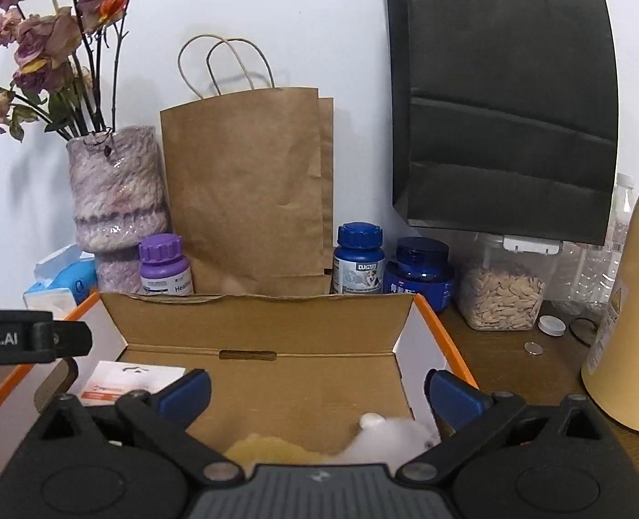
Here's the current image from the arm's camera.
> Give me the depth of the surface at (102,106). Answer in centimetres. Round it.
Roughly 37 cm.
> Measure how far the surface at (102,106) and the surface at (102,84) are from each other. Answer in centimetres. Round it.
Straight line: 5 cm.
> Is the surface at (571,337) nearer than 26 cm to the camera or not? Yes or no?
No.
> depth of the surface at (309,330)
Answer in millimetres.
I'd estimate 313 mm.
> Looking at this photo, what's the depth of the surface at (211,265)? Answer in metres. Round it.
0.41 m or so.
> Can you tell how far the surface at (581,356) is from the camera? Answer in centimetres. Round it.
It's roughly 30 cm from the lens.
